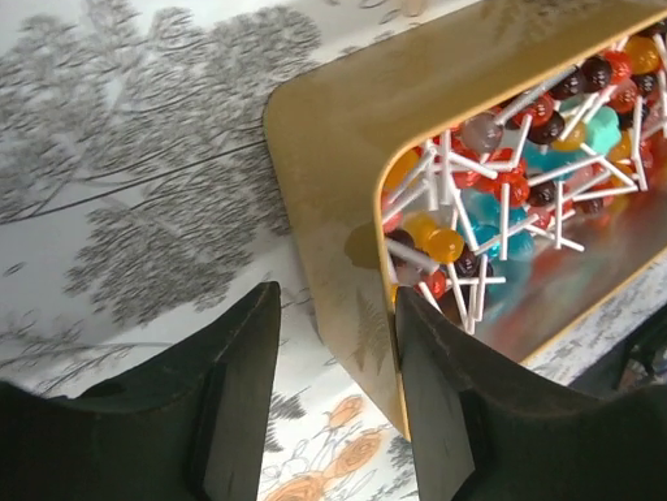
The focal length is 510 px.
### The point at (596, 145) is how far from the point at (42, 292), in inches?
The estimated distance from the point at (596, 145) to the point at (42, 292) is 8 inches.

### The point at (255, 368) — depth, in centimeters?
The point at (255, 368) has a depth from the camera of 11 centimeters.

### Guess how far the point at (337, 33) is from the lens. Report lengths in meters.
The estimated depth of the point at (337, 33) from the camera is 0.14 meters.

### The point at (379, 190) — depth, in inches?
The point at (379, 190) lies at roughly 4 inches from the camera.

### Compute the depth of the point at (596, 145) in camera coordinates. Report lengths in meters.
The distance from the camera to the point at (596, 145) is 0.20 meters.

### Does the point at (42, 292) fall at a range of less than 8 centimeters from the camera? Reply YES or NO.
NO

